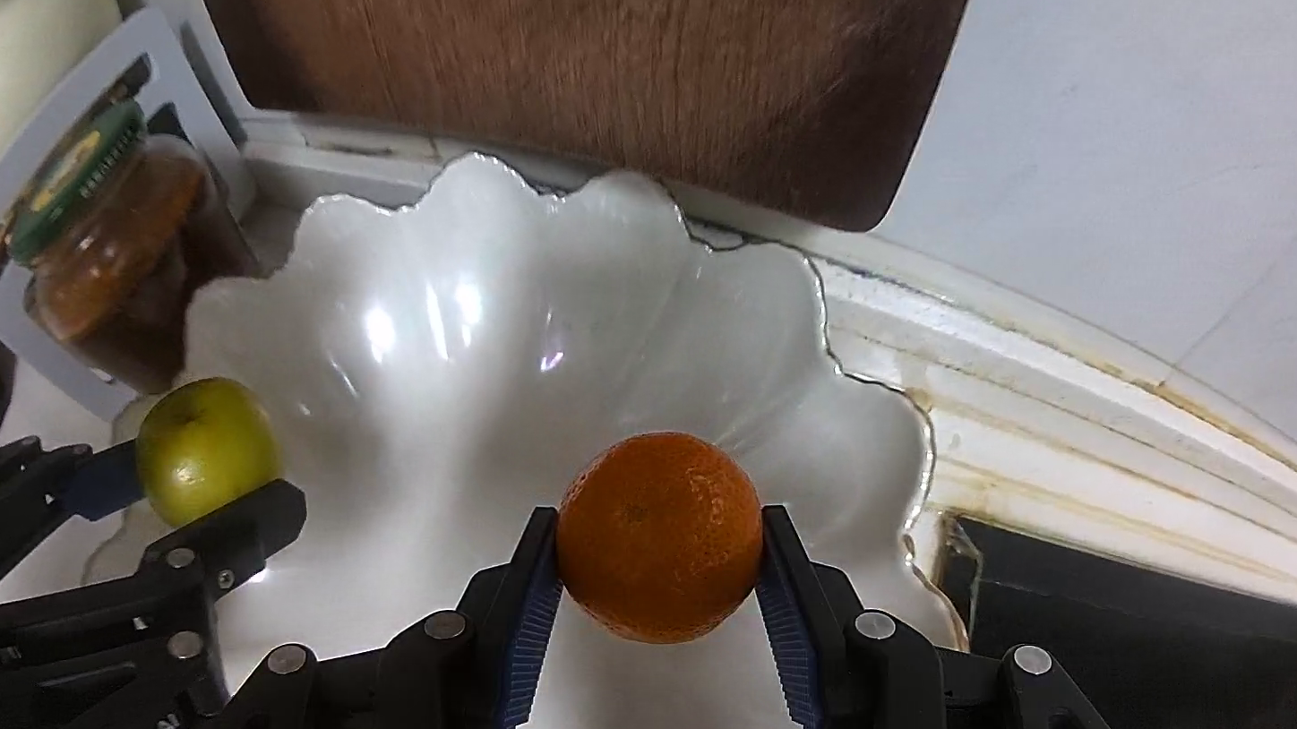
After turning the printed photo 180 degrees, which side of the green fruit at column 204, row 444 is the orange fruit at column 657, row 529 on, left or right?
Left
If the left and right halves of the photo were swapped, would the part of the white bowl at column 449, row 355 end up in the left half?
No
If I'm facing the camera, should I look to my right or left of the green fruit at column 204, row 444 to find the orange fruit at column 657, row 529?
Left
